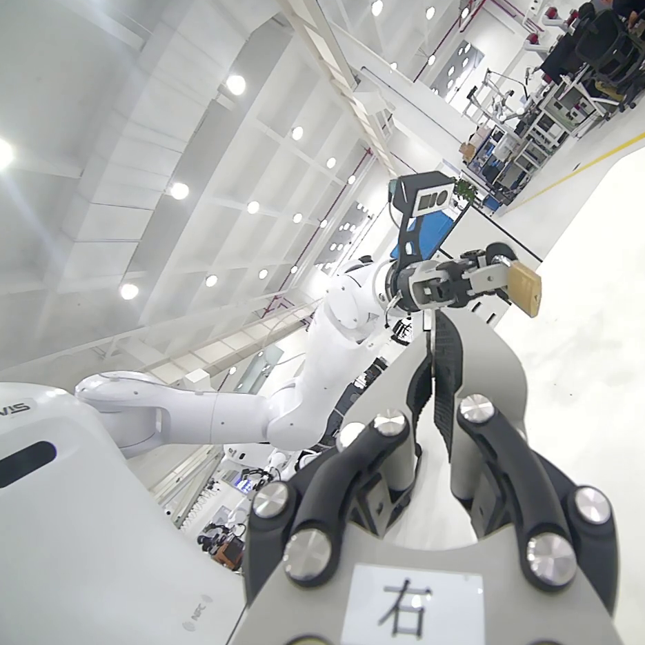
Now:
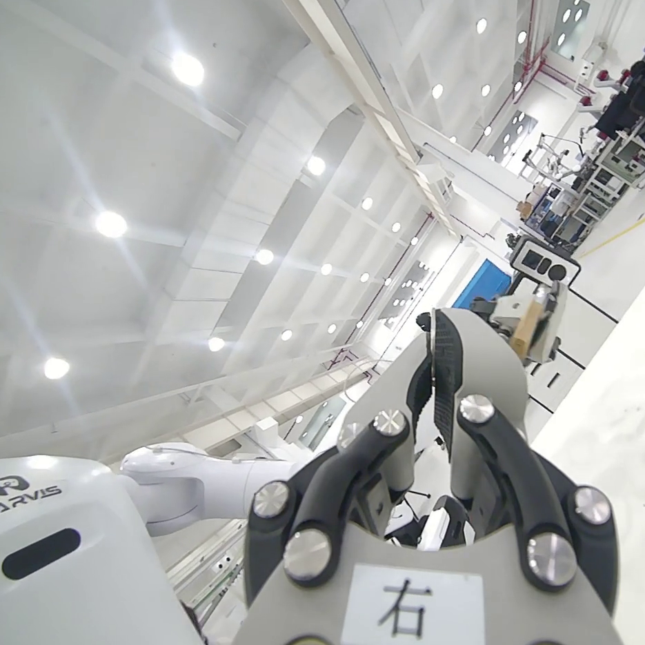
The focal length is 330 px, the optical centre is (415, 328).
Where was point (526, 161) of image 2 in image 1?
[470, 98]
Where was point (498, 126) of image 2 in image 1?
[443, 56]
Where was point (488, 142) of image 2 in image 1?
[431, 73]
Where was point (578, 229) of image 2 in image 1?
[519, 176]
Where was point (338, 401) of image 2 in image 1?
[274, 350]
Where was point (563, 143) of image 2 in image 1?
[508, 82]
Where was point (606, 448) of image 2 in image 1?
[527, 359]
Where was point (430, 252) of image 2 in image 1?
[368, 192]
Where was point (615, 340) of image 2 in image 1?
[539, 273]
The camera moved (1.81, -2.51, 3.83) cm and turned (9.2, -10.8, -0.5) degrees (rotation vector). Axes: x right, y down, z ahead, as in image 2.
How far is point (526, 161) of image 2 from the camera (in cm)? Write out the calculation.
In image 1: (470, 98)
Lens distortion: small
Corrected for the turn = (470, 98) rotated by (-9.2, 10.8, 0.5) degrees = (530, 161)
Disparity in x = 530 − 526 = 4 px, too small to triangulate
Depth ≈ 570.9 cm
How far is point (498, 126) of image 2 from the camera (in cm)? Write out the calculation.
In image 1: (443, 56)
Lens distortion: too large to triangulate
Depth ≈ 602.7 cm
